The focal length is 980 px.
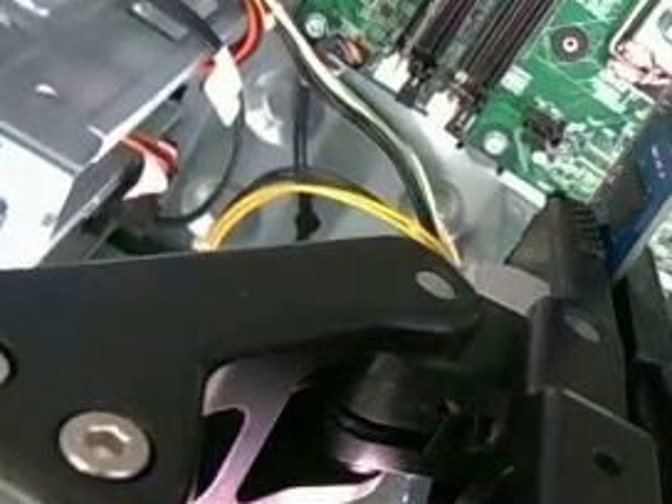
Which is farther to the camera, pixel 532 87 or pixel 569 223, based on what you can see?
pixel 532 87

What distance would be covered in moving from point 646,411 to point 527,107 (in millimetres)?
231

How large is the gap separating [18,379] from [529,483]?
0.044 meters

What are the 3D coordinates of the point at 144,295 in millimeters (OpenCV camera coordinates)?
(-18, 4, 96)

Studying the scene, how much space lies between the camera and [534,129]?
1.109 ft

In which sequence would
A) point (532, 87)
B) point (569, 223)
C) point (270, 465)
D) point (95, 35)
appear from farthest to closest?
point (532, 87)
point (95, 35)
point (569, 223)
point (270, 465)

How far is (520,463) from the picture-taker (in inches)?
3.58

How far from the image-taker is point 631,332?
0.133 meters

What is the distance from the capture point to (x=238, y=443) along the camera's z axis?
0.329ft

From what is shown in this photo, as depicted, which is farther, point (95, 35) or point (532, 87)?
point (532, 87)

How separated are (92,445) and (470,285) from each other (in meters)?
0.057

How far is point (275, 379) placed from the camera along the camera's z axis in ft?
0.327

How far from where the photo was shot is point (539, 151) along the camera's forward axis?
34.4 cm

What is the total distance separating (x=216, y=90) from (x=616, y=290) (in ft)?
0.516

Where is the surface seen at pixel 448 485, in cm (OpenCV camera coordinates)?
(1.3, 2.7, 11.0)

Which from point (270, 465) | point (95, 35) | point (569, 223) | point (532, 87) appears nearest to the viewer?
point (270, 465)

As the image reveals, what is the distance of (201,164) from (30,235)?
16.3 cm

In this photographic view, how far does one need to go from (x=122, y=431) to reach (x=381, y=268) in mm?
43

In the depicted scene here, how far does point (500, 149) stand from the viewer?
345mm

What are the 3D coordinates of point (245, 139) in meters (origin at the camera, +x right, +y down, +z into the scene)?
(-0.032, -0.041, 0.377)

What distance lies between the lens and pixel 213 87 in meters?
0.274

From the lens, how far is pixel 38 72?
0.790ft
